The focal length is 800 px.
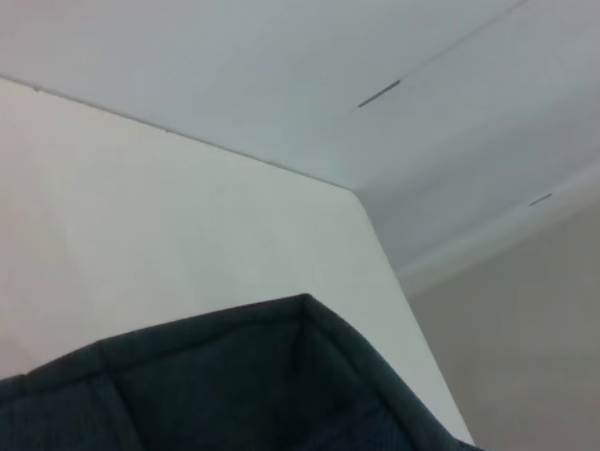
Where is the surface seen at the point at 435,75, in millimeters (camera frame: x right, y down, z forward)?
(121, -133, 712)

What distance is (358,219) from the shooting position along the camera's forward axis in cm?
90.8

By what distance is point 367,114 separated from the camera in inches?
29.10

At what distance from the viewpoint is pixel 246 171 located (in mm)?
715

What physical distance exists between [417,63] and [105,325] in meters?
0.36

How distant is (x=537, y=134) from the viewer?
3.247 ft

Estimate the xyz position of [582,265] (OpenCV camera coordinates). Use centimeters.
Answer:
(55.4, 7.9, 156.0)

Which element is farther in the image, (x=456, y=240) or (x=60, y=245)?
(x=456, y=240)

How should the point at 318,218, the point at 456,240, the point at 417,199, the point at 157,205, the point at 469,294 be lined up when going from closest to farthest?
1. the point at 157,205
2. the point at 318,218
3. the point at 417,199
4. the point at 456,240
5. the point at 469,294

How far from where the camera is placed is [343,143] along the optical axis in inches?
30.87

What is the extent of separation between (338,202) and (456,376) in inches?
35.04

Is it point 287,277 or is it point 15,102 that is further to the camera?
point 287,277

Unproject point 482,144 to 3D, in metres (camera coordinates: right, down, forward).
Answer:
(0.217, -0.096, 0.949)

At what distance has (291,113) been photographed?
67.6cm

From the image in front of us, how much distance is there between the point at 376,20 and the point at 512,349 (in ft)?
3.82

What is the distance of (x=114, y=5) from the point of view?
0.46 meters

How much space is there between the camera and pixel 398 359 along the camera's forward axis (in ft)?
2.65

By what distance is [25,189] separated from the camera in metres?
0.45

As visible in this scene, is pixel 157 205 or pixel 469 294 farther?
pixel 469 294

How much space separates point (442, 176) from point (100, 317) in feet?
2.09

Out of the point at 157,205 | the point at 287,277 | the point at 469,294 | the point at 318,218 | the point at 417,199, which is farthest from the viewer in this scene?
the point at 469,294

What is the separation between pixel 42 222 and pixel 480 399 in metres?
1.34

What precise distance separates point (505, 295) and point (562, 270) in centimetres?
12.3
